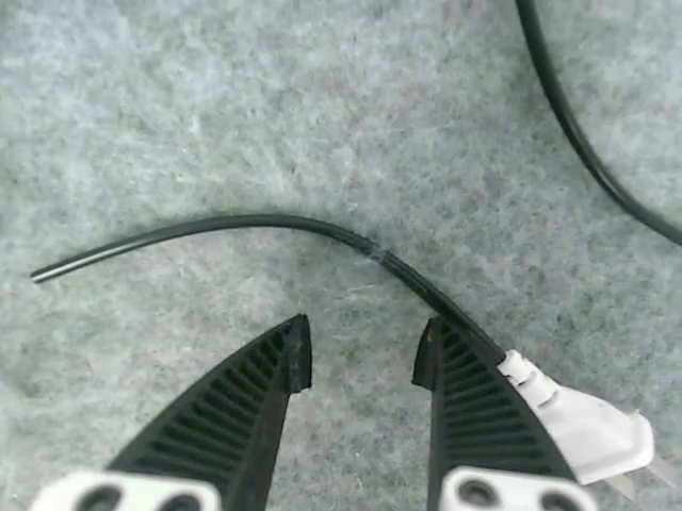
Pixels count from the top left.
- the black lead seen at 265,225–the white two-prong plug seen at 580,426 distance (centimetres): 9.5
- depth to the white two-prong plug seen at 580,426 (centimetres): 12.2
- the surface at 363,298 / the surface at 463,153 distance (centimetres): 4.6
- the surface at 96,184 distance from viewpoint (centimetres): 12.1
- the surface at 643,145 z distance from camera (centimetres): 13.0
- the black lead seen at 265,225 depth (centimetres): 12.3
